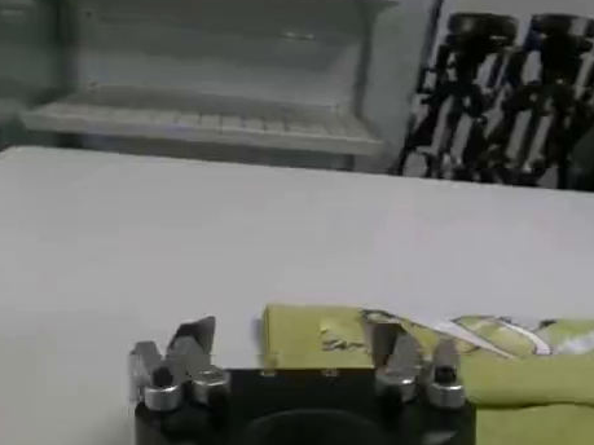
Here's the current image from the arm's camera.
between the spot at [388, 100] and the spot at [57, 234] which is further from camera
The spot at [388, 100]
What's the as-the-crow-flies distance from the spot at [189, 54] to the spot at [469, 117] in centimetres? No need to be exact.
84 cm
How far is the spot at [189, 54] from me, looking through this camera in centimetres? No need to be exact.
130 cm
Along the viewing direction, how far away is the spot at [417, 296] in centimetres? No need to be exact.
38 cm
Which one is less deep in the scene, the spot at [170, 149] or the spot at [469, 117]?
The spot at [469, 117]
